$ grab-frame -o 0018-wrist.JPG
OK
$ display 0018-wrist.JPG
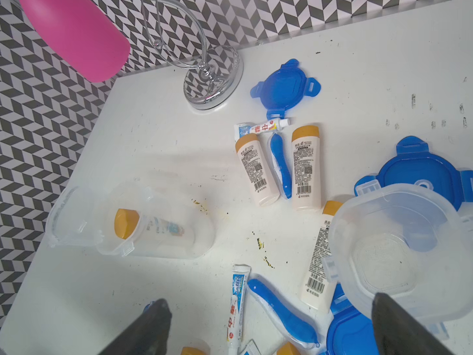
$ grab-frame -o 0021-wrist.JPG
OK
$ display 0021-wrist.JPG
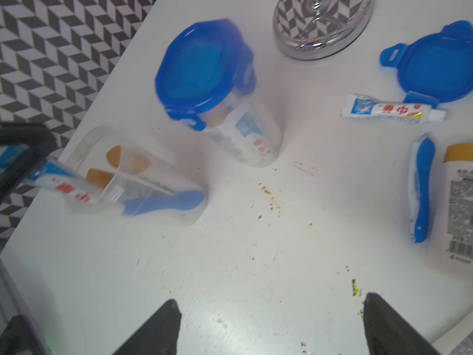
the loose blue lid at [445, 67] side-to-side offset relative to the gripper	right by 0.212 meters
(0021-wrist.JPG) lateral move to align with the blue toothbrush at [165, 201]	left by 0.111 meters
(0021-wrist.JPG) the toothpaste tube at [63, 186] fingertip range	0.194 meters
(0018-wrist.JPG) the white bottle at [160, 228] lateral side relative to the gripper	left
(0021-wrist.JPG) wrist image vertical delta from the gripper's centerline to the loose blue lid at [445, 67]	up by 0.088 meters
